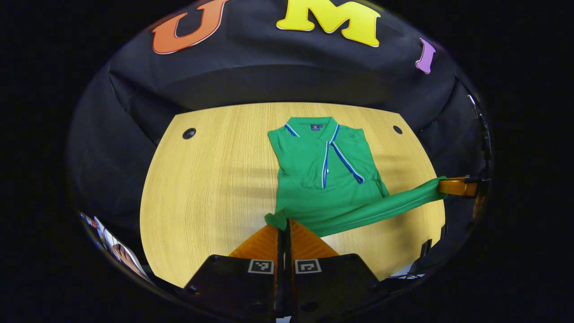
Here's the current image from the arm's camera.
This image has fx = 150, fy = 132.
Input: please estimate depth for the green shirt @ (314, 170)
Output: 26.2cm
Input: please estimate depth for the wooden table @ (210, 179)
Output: 25.6cm
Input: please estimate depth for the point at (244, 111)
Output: 36.9cm
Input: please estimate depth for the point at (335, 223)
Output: 20.4cm
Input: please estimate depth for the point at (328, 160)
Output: 27.6cm
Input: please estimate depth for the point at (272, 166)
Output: 27.3cm
